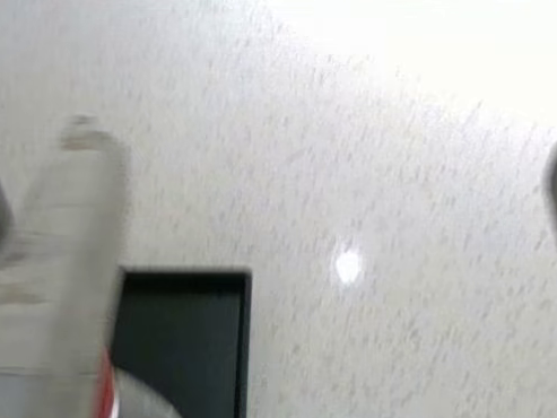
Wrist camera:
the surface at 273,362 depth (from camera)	15 inches
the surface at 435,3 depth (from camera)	24 inches
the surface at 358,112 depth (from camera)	20 inches
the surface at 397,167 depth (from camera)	18 inches
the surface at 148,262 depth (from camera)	16 inches
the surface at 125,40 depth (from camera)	22 inches
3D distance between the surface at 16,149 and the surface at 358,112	9 inches
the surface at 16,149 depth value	19 inches
